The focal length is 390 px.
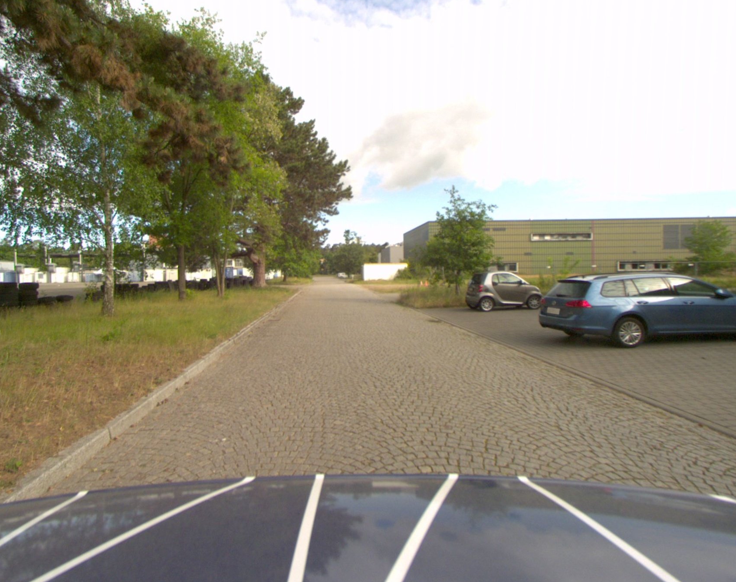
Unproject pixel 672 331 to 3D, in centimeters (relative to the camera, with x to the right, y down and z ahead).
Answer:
(589, 77, 862)

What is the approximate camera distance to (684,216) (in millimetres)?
76480

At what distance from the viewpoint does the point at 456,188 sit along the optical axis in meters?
20.1

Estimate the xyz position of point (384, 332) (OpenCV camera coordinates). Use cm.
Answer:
(38, 115, 1123)

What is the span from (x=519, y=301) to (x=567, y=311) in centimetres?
752

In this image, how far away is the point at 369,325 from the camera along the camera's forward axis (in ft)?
40.8

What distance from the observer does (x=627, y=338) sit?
8.59m

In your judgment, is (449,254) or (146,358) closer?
(146,358)

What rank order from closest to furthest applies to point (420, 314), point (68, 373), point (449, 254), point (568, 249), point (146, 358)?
point (68, 373), point (146, 358), point (420, 314), point (449, 254), point (568, 249)

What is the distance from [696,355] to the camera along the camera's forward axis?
28.0ft

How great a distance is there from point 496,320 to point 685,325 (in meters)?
5.97

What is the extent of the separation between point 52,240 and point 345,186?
18.3 metres

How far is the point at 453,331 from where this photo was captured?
12.5 metres

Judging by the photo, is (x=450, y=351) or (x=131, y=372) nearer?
(x=131, y=372)

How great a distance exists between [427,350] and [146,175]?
6430 millimetres

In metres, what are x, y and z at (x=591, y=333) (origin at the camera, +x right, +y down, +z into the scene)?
(4.34, 0.83, 8.50)

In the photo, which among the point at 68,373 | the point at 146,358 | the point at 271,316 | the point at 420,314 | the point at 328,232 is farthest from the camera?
the point at 328,232

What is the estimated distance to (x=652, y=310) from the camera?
858 centimetres

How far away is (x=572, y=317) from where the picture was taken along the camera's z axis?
8624mm

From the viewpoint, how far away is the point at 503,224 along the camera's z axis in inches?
2882

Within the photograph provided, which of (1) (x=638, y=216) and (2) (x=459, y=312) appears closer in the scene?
(2) (x=459, y=312)

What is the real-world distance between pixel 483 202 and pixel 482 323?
24.9 feet

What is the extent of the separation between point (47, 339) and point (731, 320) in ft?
44.5
